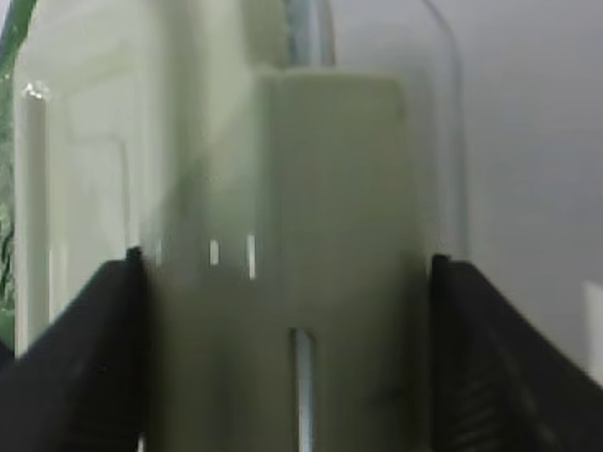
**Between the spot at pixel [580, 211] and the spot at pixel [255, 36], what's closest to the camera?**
spot at pixel [255, 36]

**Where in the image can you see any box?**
[242, 135]

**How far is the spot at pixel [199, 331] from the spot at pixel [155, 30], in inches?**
1.6

